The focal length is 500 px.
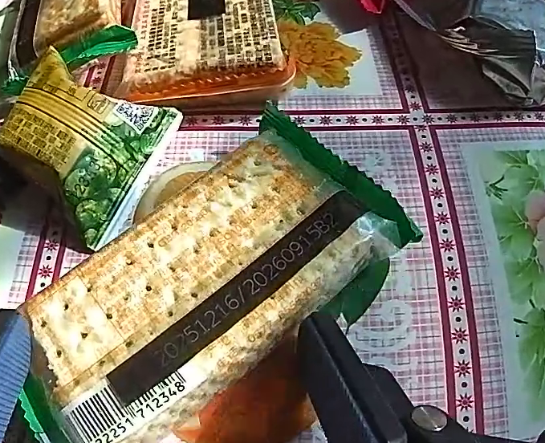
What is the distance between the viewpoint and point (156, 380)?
0.350 feet

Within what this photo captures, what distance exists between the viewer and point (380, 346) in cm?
13.0

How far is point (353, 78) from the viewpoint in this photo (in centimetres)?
18.3

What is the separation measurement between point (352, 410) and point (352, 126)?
110mm

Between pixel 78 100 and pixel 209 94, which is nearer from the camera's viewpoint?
pixel 78 100

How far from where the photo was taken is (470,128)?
0.168 m

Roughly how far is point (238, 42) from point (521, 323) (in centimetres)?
13.0

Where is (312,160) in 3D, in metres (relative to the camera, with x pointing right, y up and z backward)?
(0.011, 0.017, -0.138)

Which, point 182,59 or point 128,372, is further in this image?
point 182,59

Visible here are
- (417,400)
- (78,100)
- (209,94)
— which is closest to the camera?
(417,400)

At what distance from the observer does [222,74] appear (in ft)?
0.522

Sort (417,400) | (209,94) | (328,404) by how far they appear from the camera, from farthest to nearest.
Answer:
(209,94)
(417,400)
(328,404)

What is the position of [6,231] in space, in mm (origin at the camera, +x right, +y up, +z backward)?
(-89, -4, -150)

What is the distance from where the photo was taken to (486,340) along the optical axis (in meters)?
0.129

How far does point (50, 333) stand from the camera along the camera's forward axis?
0.111 meters

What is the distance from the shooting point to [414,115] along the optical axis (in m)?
0.172

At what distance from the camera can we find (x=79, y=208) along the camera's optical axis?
14.0 cm

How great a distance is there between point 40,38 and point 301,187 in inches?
4.74

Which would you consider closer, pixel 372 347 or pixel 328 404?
pixel 328 404

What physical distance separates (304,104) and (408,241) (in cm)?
6.5

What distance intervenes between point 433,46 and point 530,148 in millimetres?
60

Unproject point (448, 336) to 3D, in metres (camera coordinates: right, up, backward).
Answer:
(0.050, -0.032, -0.130)
